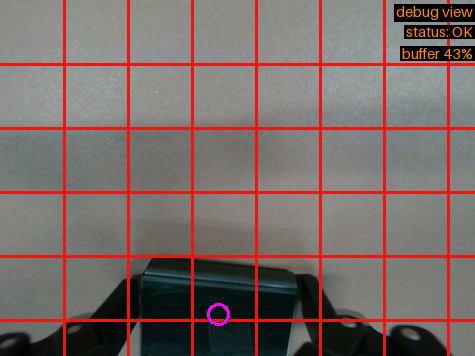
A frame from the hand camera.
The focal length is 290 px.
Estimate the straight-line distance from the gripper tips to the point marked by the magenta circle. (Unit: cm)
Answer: 3.6 cm
